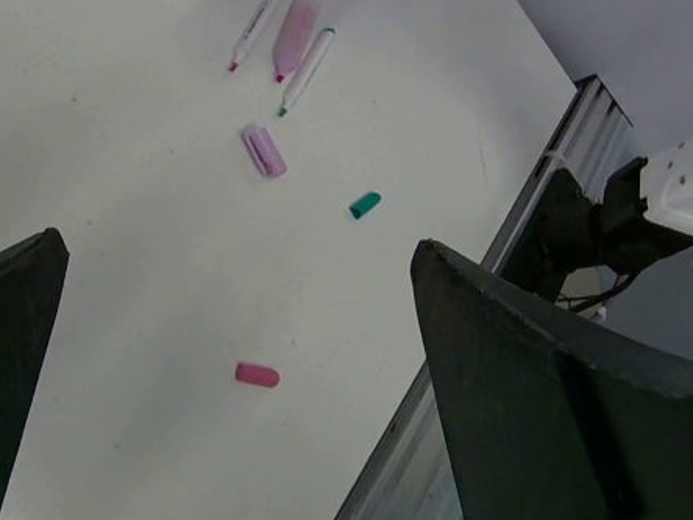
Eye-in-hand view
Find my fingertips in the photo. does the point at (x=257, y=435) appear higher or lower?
lower
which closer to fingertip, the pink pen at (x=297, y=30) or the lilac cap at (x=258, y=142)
the lilac cap
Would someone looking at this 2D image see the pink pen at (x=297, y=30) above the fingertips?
yes
